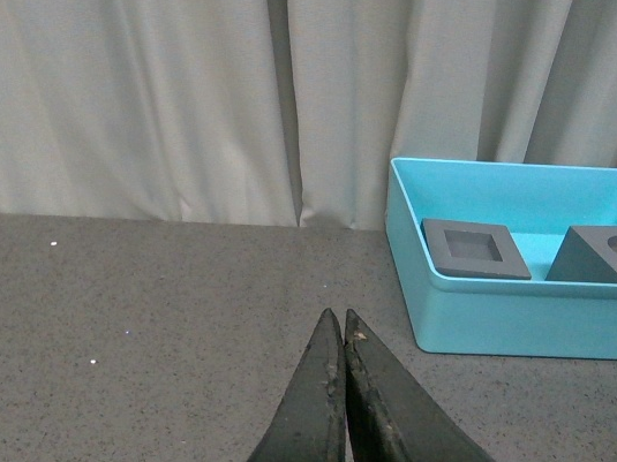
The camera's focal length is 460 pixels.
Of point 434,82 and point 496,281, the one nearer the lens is point 496,281.
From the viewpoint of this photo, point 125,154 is 586 mm away.
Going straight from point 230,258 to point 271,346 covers 158 mm.
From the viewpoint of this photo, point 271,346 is 453 mm away.
